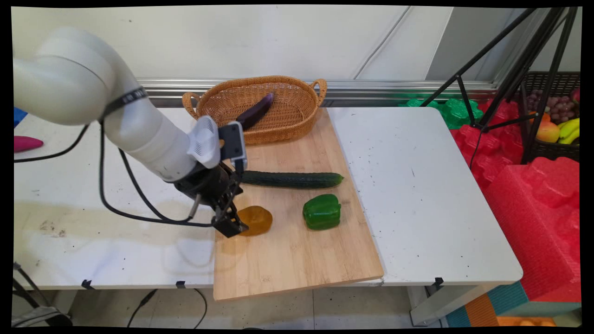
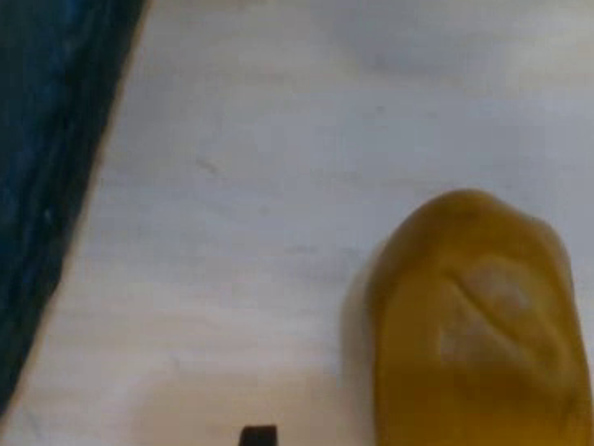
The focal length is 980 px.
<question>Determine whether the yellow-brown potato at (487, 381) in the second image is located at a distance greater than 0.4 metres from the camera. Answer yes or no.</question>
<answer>no</answer>
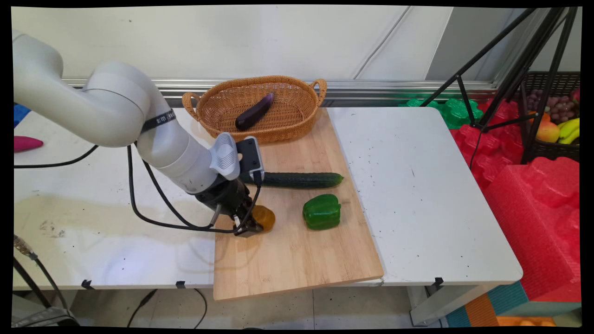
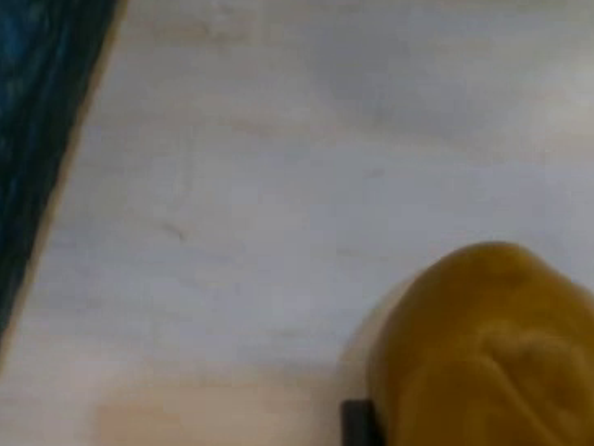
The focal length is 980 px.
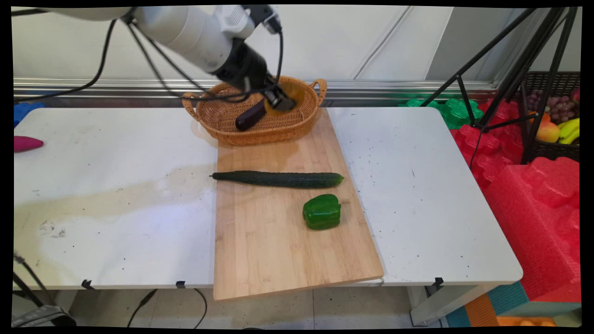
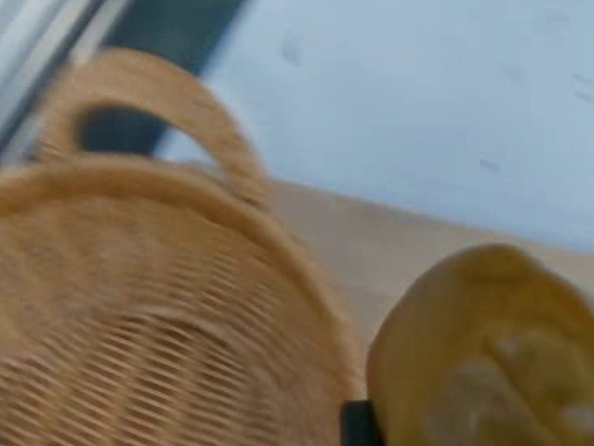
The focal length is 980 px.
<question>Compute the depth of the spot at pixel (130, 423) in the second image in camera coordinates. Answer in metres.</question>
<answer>0.277</answer>
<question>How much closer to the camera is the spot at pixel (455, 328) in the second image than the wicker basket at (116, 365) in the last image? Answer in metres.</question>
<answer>0.245</answer>
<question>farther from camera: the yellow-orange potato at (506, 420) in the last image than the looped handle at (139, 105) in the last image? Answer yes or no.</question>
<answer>no</answer>
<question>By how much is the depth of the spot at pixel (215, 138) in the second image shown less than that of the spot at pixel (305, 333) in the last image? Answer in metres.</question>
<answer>0.130</answer>
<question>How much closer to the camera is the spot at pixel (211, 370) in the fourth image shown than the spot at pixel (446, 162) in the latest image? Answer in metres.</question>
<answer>0.274</answer>
